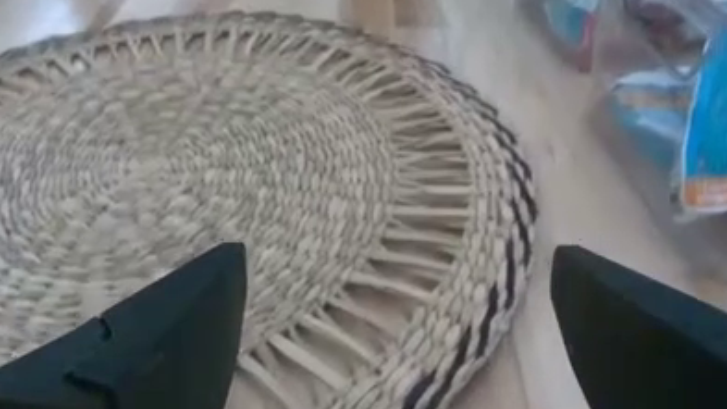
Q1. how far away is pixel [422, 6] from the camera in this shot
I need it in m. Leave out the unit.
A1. 0.458

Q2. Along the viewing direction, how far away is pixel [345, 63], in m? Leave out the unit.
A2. 0.384

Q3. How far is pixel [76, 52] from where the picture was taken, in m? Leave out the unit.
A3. 0.399

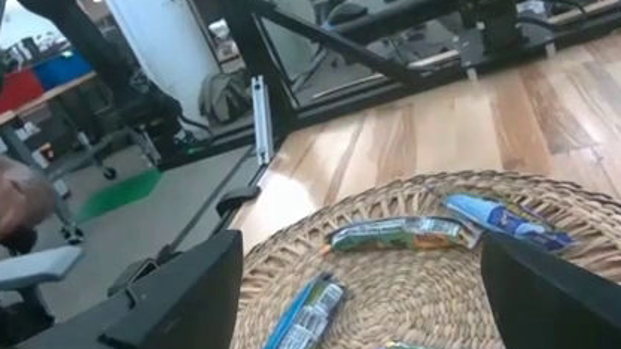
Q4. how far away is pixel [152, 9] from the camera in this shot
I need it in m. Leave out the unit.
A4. 3.409

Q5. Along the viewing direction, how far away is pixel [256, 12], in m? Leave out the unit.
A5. 0.745

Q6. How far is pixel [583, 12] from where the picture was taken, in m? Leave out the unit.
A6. 0.716

